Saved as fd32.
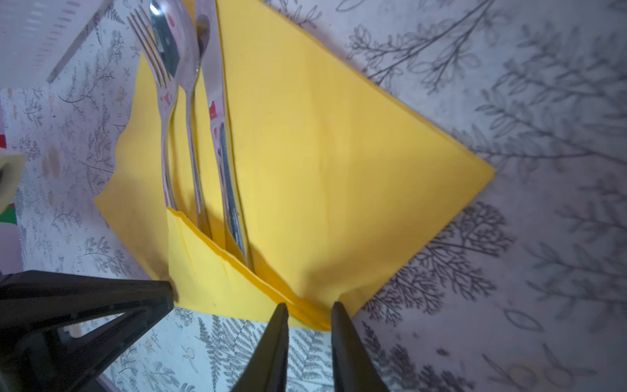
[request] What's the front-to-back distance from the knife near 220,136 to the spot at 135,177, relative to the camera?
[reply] The spot at 135,177 is farther by 5.1cm.
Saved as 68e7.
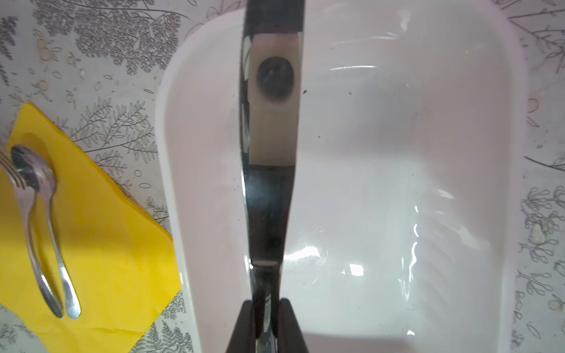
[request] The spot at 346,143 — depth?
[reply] Depth: 17.0cm.
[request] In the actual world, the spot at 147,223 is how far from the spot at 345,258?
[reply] Straight line: 16.8cm.
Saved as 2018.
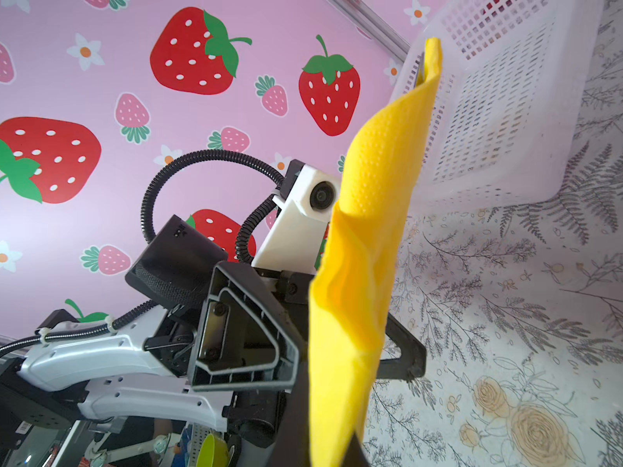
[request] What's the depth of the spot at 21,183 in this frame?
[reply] I'd say 55.7cm.
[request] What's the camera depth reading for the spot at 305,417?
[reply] 6.8cm.
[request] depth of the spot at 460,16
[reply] I'd estimate 40.9cm.
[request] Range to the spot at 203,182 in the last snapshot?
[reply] That's 63.5cm.
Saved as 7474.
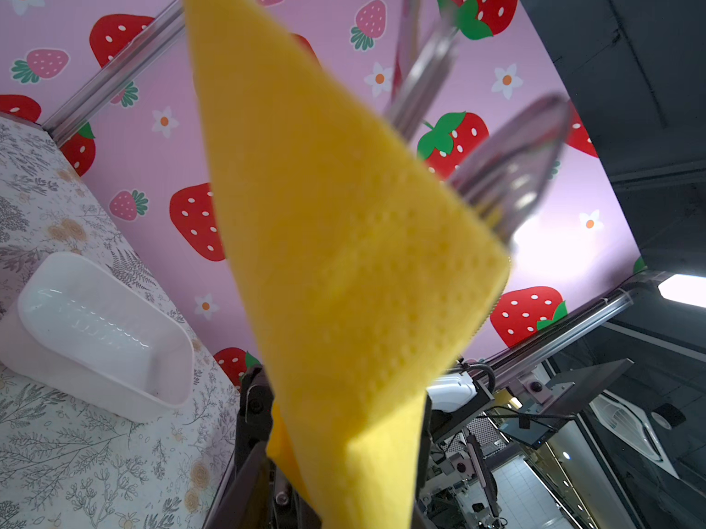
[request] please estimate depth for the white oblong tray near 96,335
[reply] It's about 41.4cm away.
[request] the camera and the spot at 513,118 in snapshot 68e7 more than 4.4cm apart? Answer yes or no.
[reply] yes
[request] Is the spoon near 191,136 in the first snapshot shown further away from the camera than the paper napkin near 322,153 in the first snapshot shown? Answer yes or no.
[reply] yes
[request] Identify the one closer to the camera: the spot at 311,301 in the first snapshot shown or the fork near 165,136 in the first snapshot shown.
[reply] The closer one is the spot at 311,301 in the first snapshot shown.
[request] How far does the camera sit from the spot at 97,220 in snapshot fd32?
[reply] 22.4cm.
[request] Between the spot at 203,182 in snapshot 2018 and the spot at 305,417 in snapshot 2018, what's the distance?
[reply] About 64.4cm, straight-line.
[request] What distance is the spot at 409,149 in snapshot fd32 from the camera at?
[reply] The spot at 409,149 in snapshot fd32 sits about 7.9cm away.
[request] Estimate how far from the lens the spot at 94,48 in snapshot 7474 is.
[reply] Maybe 56.9cm.
